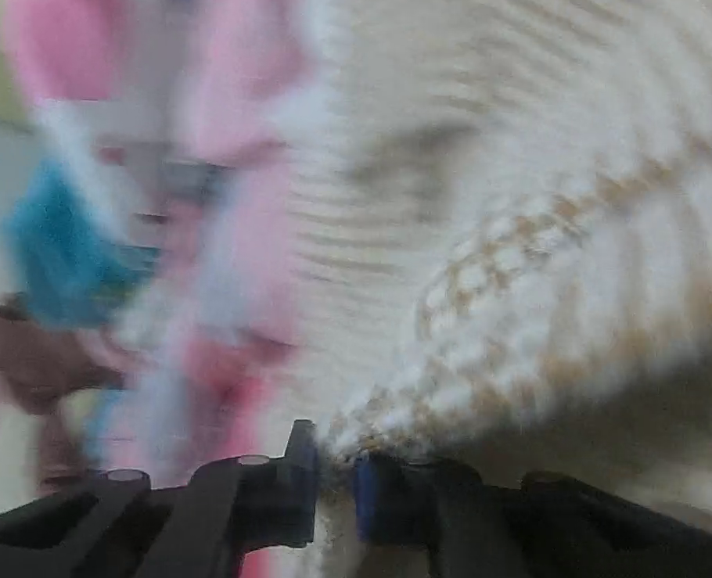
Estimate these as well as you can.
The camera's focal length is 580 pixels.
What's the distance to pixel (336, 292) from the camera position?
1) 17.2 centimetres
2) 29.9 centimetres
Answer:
2) 29.9 centimetres
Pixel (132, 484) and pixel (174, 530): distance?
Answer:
1.6 centimetres
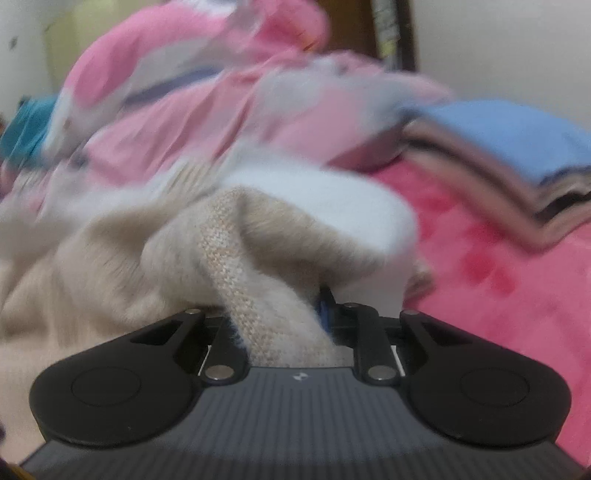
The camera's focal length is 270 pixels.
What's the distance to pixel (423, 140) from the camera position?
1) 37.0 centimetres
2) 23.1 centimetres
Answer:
1) 37.0 centimetres
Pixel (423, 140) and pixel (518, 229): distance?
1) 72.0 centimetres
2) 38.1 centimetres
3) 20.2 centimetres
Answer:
3) 20.2 centimetres
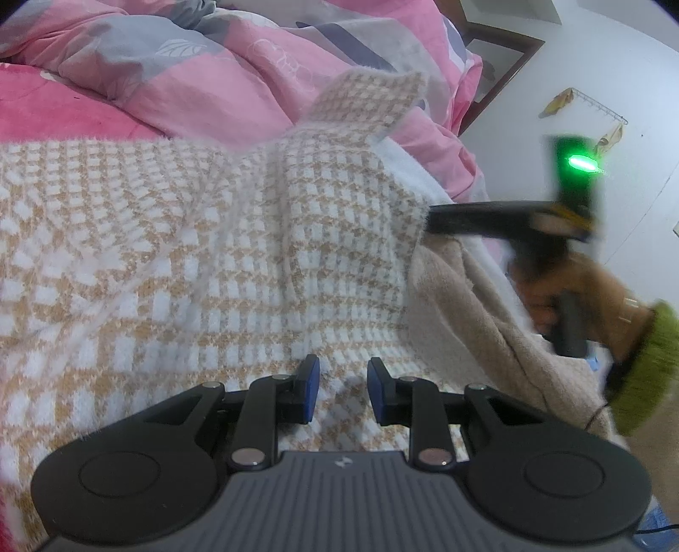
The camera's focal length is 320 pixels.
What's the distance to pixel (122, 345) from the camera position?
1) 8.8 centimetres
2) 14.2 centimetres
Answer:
1) 8.8 centimetres
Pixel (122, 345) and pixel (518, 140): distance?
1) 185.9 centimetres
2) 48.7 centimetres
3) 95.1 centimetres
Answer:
1) 185.9 centimetres
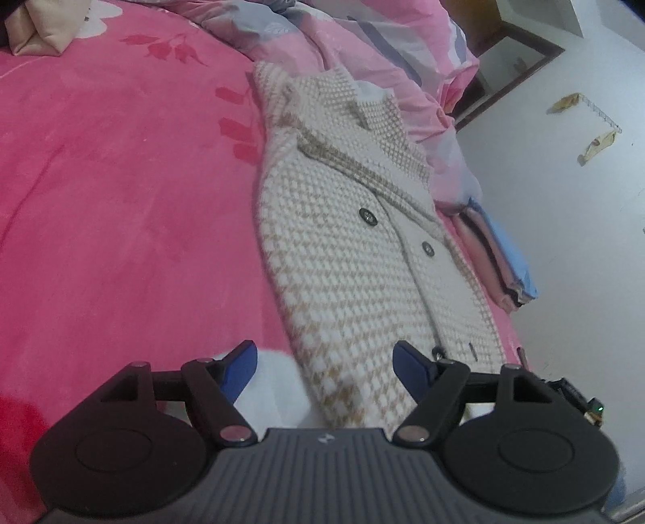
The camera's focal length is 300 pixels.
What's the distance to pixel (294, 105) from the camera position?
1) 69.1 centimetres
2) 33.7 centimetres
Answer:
2) 33.7 centimetres
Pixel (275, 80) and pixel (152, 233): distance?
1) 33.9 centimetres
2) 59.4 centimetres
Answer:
1) 33.9 centimetres
